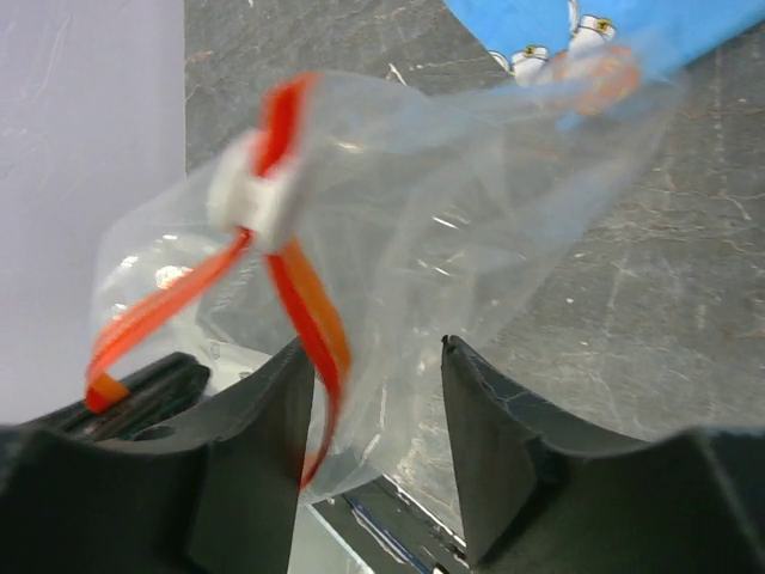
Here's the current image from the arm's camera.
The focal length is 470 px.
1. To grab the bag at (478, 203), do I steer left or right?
right
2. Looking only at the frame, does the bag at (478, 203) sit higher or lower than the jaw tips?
higher
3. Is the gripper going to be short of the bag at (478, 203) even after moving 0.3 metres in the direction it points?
no
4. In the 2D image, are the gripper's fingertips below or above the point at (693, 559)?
above
